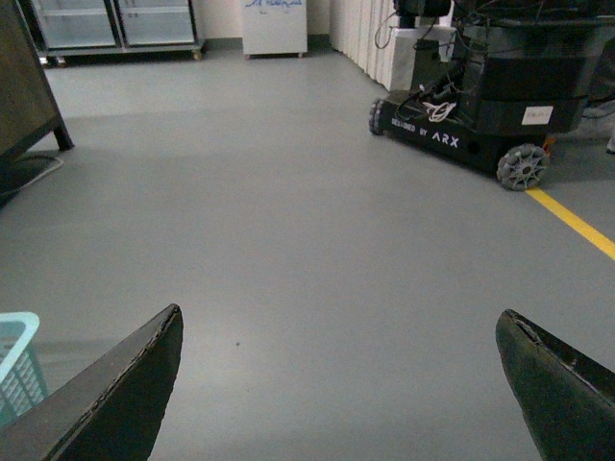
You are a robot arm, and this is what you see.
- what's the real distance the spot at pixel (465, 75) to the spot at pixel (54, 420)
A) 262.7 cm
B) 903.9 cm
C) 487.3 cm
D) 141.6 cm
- D
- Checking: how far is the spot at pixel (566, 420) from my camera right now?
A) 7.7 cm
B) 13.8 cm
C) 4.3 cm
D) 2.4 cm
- A
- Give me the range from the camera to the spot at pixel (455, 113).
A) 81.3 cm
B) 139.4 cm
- B
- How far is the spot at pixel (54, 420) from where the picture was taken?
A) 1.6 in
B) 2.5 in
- B
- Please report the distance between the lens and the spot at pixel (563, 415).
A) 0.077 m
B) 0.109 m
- A
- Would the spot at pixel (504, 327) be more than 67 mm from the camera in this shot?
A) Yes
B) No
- A
